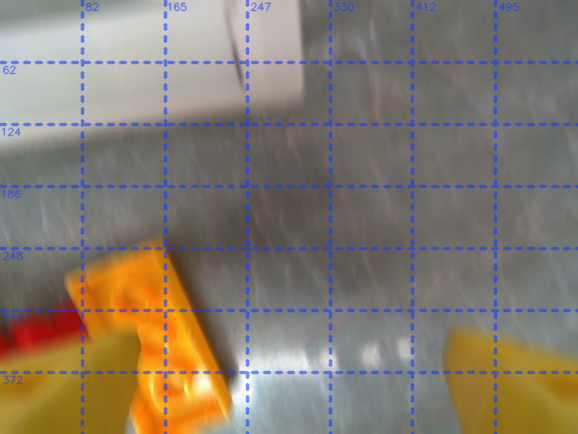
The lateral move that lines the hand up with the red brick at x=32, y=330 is 3.6 inches left.
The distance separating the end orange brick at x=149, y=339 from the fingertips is 2.2 inches.
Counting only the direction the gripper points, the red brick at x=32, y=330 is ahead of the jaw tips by 0.9 inches.
